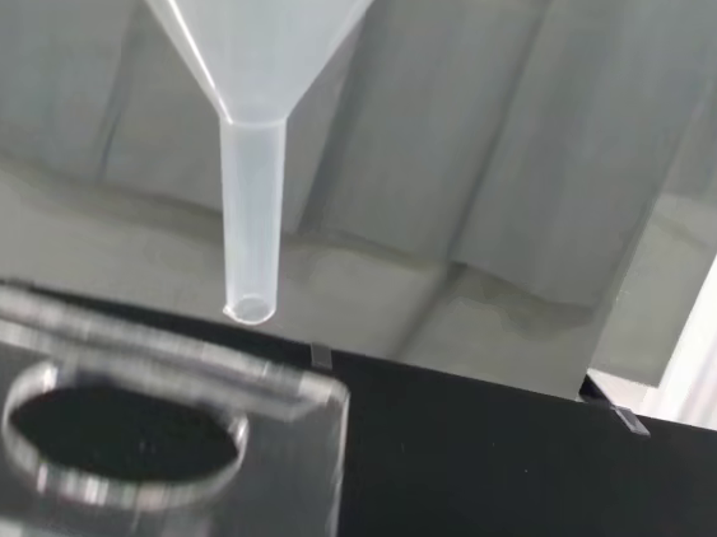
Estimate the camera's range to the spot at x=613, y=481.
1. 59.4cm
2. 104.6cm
1
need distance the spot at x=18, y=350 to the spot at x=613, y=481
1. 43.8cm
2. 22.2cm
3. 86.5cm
1
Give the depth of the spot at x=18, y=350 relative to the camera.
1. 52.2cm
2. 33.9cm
1
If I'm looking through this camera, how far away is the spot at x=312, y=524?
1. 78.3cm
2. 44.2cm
2
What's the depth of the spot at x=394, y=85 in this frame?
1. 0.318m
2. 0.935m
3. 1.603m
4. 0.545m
2
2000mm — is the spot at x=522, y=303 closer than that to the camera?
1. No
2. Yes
2
